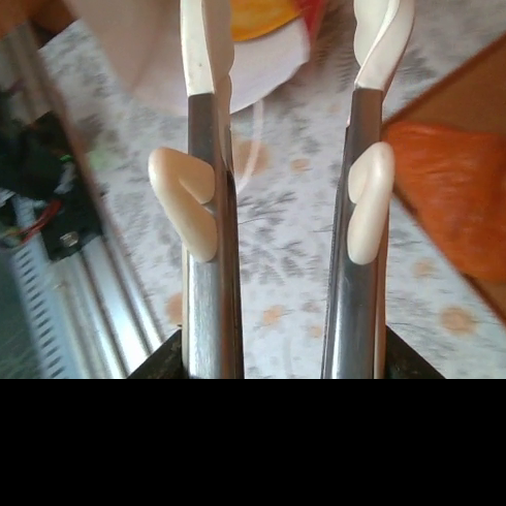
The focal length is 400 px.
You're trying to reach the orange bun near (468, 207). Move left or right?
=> right
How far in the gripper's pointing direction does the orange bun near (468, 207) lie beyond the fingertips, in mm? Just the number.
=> 181
